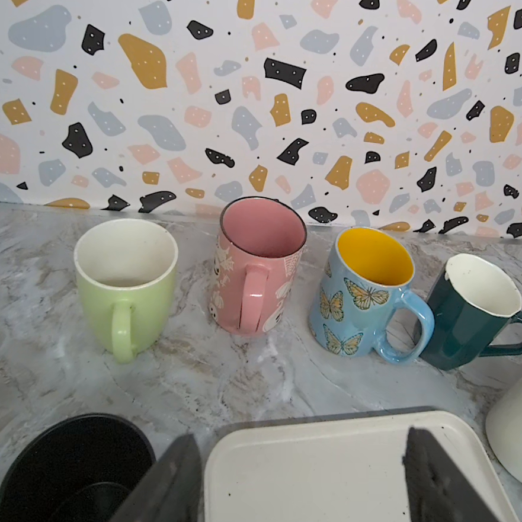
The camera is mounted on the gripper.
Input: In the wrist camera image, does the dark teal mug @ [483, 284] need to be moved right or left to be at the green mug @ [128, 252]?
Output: Left.
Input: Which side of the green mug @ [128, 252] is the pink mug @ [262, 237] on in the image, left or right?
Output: Right.
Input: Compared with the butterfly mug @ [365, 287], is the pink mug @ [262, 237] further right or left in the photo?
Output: Left.
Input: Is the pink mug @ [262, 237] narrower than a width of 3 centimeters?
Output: No.
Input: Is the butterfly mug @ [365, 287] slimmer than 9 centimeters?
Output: No.
